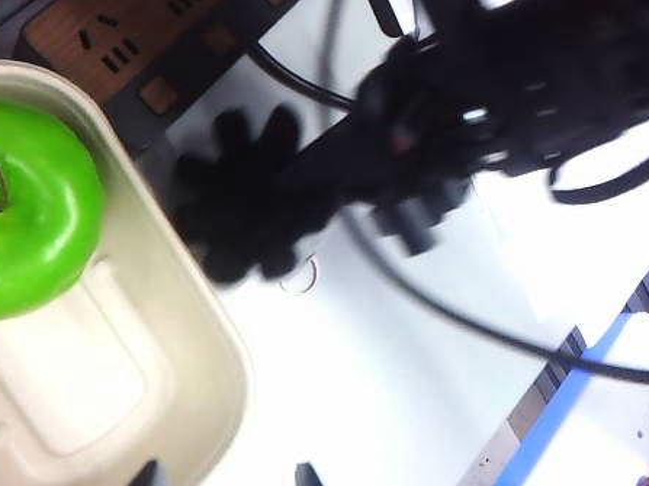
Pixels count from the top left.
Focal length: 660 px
- camera to the surface at [497, 428] distance pls
No need to be exact. Write numbers in words.
- Forty-two centimetres.
- camera to the surface at [353, 331] distance pls
No need to be exact. Write numbers in words.
- Thirty-seven centimetres.
- camera to the surface at [103, 454] distance pls
No need to be exact. Write numbers in words.
- Twenty-nine centimetres.
- camera to the surface at [285, 110] distance pls
No need to be exact. Write numbers in words.
- Thirty-one centimetres.
